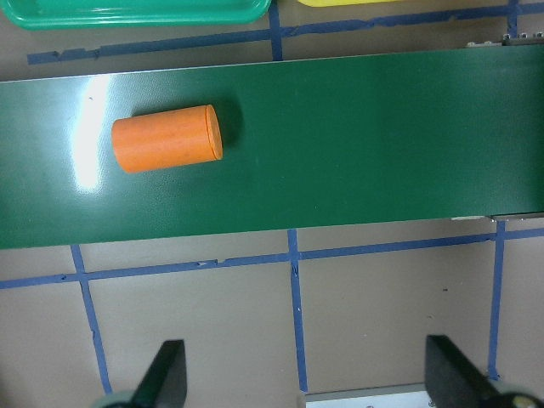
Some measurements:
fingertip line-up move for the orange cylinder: 8.6cm left, 9.4cm up.
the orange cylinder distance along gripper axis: 16.8cm.
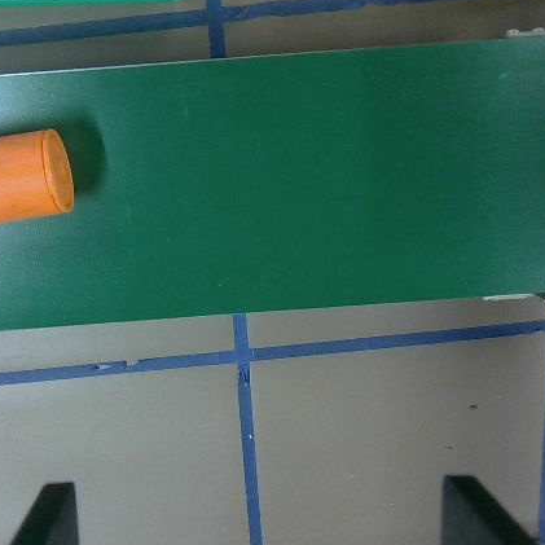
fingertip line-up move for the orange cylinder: 11.8cm left, 9.1cm up.
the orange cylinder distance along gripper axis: 16.9cm.
